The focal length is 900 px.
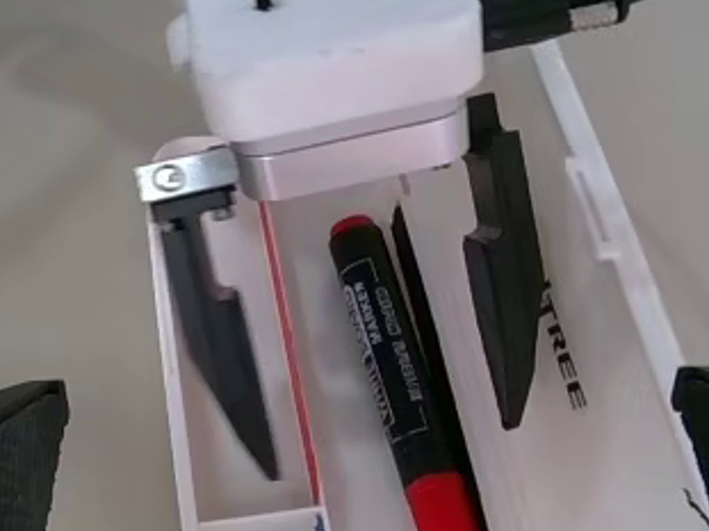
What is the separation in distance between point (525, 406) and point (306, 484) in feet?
0.268

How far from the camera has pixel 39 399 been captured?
9.2cm

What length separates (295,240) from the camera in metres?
0.336

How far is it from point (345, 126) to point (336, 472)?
155 mm

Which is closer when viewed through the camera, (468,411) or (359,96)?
(359,96)

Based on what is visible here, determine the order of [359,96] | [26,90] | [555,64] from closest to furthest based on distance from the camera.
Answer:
[359,96] < [555,64] < [26,90]

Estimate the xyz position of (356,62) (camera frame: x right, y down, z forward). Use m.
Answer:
(0.000, -0.034, 0.155)

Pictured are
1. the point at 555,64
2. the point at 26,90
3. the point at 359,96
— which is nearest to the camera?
the point at 359,96

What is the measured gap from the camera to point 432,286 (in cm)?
29.0

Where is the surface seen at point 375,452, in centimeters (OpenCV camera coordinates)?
(0.6, 6.1, 29.5)

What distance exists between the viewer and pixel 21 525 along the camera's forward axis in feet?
0.274

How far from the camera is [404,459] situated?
0.272 metres

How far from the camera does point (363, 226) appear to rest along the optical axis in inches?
11.86

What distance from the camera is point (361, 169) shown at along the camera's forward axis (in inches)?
7.00

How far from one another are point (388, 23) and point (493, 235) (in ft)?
0.248

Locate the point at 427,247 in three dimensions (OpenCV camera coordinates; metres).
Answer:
(0.023, -0.006, 0.291)

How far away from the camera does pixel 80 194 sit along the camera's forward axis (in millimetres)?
321

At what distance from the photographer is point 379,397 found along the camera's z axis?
0.926ft

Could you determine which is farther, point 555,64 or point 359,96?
point 555,64

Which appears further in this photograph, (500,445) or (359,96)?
(500,445)

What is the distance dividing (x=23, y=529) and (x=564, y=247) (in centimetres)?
16.6

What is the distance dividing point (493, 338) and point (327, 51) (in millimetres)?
99

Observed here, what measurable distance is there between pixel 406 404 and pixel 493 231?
3.14 inches
